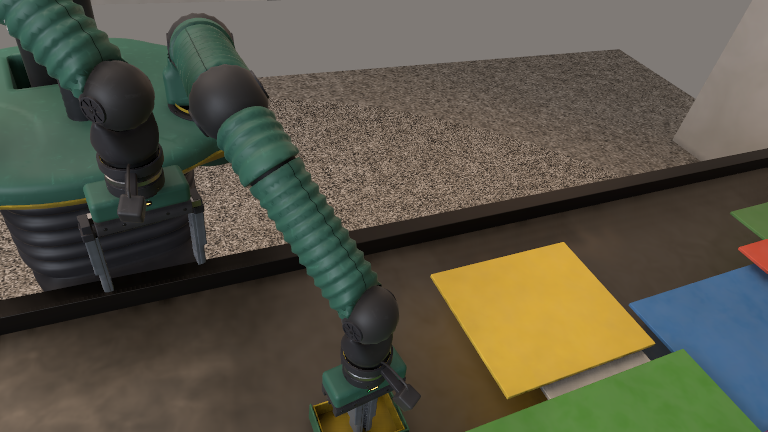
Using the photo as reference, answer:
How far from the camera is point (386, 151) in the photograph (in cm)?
288.0

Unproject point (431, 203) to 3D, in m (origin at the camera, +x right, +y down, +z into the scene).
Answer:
(0.229, -0.060, 2.600)

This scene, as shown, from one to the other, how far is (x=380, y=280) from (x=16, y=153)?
65.1 centimetres

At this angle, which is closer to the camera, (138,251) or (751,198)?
(138,251)

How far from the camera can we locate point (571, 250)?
45.15 inches

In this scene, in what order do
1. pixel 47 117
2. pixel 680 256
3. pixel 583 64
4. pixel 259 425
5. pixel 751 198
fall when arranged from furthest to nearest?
pixel 583 64
pixel 751 198
pixel 680 256
pixel 47 117
pixel 259 425

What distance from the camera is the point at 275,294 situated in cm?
102.6

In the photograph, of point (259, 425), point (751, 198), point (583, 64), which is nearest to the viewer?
point (259, 425)

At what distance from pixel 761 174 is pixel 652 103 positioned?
2.357 metres

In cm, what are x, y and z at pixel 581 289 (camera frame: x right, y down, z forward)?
(38.9, 14.5, 106.4)

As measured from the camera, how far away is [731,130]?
9.923ft

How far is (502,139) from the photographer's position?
3.123 m

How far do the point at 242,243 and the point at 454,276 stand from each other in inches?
55.06

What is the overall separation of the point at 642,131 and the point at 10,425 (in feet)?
11.523

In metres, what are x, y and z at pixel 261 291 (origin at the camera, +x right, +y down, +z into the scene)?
(-0.233, 0.144, 1.027)

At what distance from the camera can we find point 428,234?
3.859 feet

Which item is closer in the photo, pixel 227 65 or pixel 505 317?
pixel 227 65

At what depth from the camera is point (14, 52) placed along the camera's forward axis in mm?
1028

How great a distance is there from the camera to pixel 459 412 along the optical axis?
892mm

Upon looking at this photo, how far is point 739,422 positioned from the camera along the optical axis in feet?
2.777

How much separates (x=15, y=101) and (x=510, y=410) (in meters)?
0.981

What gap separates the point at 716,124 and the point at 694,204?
2048 mm
